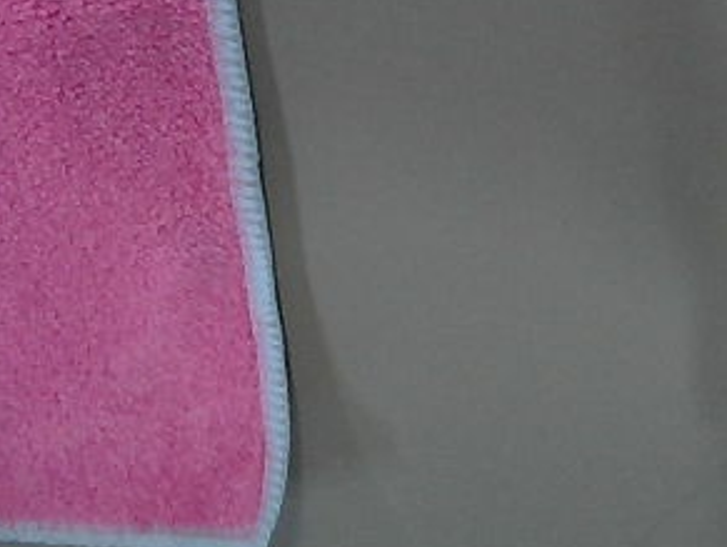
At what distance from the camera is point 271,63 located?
0.754ft

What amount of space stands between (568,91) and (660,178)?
0.90 inches

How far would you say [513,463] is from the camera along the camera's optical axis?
0.24 meters

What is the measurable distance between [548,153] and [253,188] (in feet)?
0.20

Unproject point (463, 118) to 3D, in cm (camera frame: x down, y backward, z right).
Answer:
(-3.0, -21.8, 1.9)

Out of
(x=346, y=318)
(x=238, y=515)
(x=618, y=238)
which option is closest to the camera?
(x=618, y=238)

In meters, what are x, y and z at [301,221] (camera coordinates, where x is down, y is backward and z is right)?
(-0.011, -0.238, -0.013)

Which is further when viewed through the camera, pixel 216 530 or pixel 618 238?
pixel 216 530

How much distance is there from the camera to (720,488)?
223 mm

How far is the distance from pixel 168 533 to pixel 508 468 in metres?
0.08

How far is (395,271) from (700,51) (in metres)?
0.07

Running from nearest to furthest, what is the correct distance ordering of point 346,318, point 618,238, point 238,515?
point 618,238 < point 346,318 < point 238,515

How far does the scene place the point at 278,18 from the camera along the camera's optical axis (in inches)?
8.90

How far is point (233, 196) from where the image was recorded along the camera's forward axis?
0.775 feet

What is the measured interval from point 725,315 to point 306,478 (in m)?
0.10

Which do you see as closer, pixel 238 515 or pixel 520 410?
pixel 520 410

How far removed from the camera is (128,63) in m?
0.24

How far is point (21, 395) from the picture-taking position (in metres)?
0.28

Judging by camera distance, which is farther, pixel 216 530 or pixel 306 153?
pixel 216 530

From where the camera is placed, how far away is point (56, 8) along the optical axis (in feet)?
0.79

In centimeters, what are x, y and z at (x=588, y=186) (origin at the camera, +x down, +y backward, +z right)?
(-1.6, -21.3, 4.2)

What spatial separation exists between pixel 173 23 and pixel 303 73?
1.14 inches

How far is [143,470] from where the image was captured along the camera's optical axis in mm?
272
